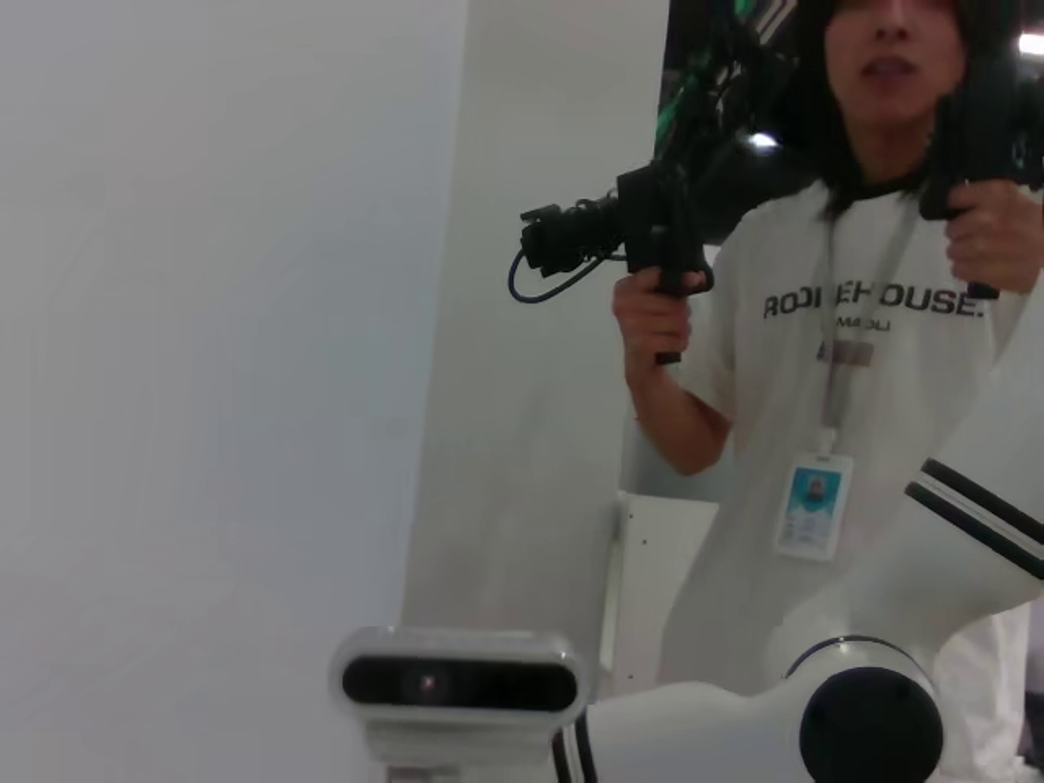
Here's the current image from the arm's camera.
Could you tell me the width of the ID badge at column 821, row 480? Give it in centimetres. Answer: 5.7 cm.
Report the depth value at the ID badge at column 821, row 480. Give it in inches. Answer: 38.4 in.
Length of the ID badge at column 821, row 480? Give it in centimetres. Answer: 10.3 cm.
